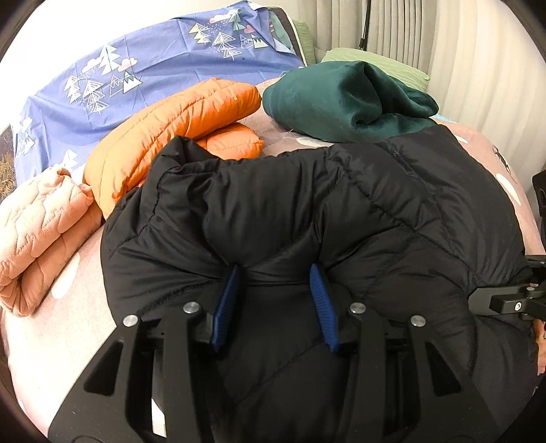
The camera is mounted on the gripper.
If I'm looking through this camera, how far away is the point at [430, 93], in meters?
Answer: About 0.641m.
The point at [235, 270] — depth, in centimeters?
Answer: Around 10.1cm.
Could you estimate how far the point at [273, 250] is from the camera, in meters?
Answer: It's 0.106m away.
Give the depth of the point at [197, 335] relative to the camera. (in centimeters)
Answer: Somewhere near 6.3cm.
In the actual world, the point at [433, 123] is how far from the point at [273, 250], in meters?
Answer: Just about 0.340m.
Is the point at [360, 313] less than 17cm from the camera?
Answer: Yes.
